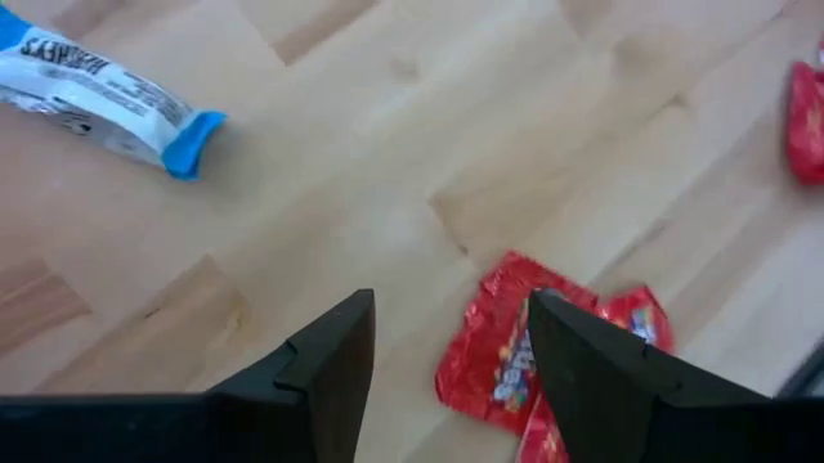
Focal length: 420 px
In an image editor, if I drag the red candy packet at (802, 127) horizontally until it overlaps the gripper, which direction, right or left, do I drag?
left
If the red candy wrapper at (487, 387) is going to bump into the red candy packet at (802, 127) by moving sideways, it has to move which way in the picture, right or left?
right
